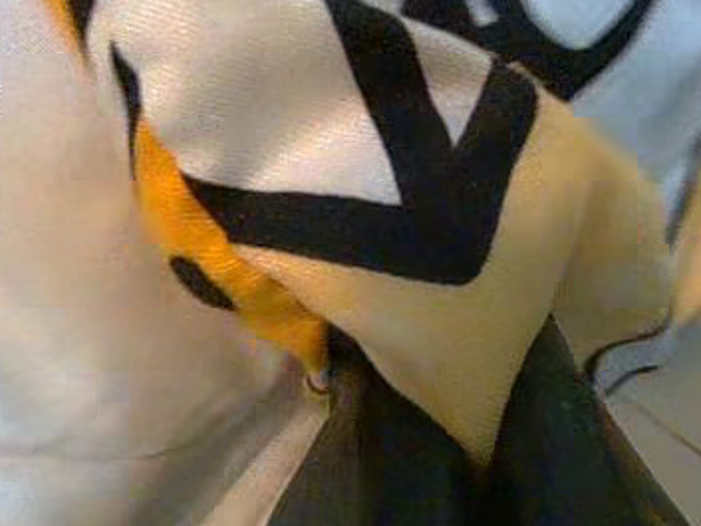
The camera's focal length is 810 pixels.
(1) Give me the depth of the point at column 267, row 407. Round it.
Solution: 10 cm
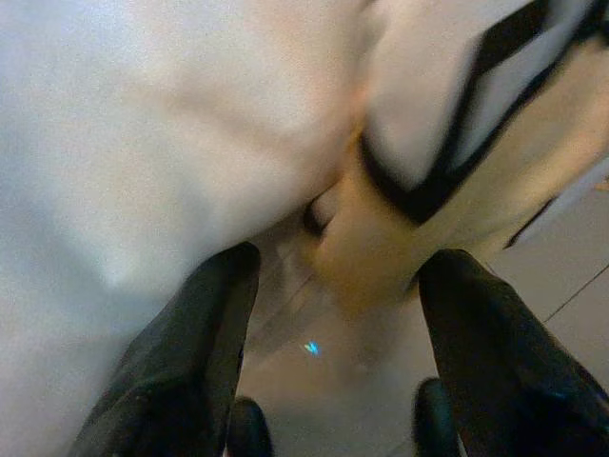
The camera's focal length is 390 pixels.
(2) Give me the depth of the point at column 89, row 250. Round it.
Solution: 8 cm
